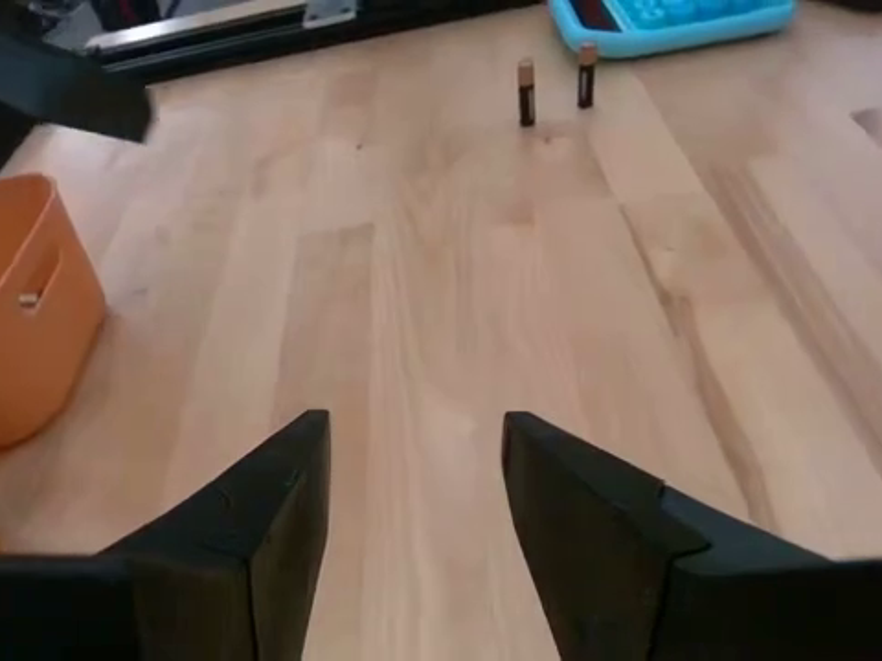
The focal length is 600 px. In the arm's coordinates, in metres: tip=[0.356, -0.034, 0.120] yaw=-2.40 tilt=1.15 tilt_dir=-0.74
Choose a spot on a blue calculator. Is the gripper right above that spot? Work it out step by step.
Blue calculator: pixel (633, 28)
Where the gripper would land: (480, 658)
Gap right in the image ≈ 0.163 m
Gap up in the image ≈ 0.389 m
Image right, in the arm's axes = (cos(yaw), sin(yaw)) = (cos(-2.40), sin(-2.40)) = (-0.737, -0.675)
Image up, in the arm's axes = (-sin(yaw), cos(yaw)) = (0.675, -0.737)
Move = gap right × image right + gap up × image up = 0.163 × (-0.737, -0.675) + 0.389 × (0.675, -0.737) = (0.142, -0.397) m
Target = tip + move = (0.356, -0.034) + (0.142, -0.397) = (0.498, -0.431) m
Distance to move = √(0.142² + (-0.397)²) = 0.422 m
Lined up (within 0.02 m)? 0.422 ≥ 0.02, so no
